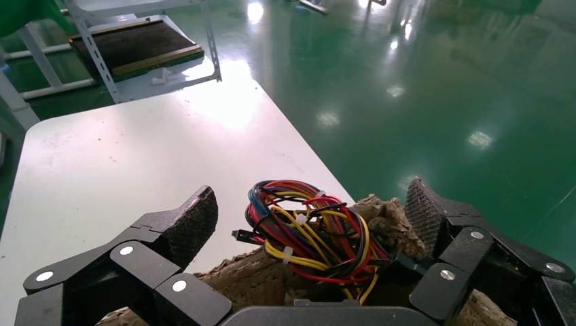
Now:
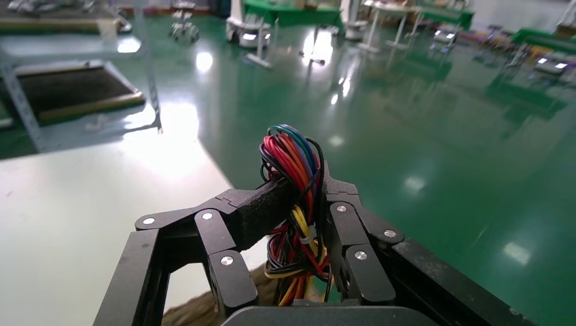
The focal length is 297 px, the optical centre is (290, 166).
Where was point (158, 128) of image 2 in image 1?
[218, 79]
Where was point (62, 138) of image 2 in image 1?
[134, 91]
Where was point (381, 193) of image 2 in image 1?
[446, 145]
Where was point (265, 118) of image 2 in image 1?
[320, 67]
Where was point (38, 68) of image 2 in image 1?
[106, 26]
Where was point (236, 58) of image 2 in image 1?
[288, 4]
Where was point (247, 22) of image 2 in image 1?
out of view
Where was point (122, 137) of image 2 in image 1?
[186, 89]
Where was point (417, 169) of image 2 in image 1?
[488, 120]
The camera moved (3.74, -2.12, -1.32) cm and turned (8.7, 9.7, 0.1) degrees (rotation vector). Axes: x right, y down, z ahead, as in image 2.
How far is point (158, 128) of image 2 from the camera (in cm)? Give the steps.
Match in image 1: (218, 79)
Lens distortion: small
Without the rotation = (218, 79) rotated by (-8.7, -9.7, -0.1) degrees = (165, 123)
Parallax in x = 165 - 158 = 7 px, too small to triangulate
Depth ≈ 141.9 cm
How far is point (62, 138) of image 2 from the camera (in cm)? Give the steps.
Match in image 1: (134, 91)
Lens distortion: small
Without the rotation = (134, 91) rotated by (-8.7, -9.7, -0.1) degrees = (68, 132)
Parallax in x = 68 - 62 = 6 px, too small to triangulate
Depth ≈ 121.4 cm
